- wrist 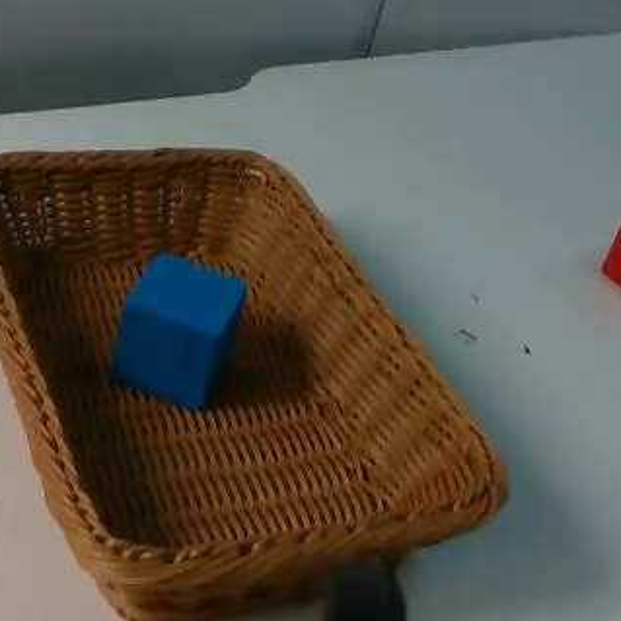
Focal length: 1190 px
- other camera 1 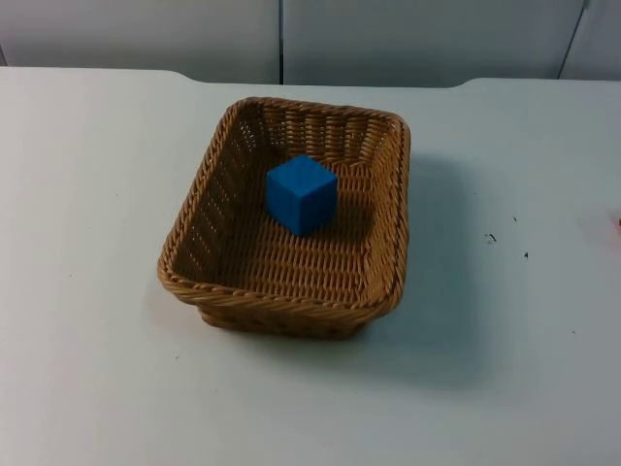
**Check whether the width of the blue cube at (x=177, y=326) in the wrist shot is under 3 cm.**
no

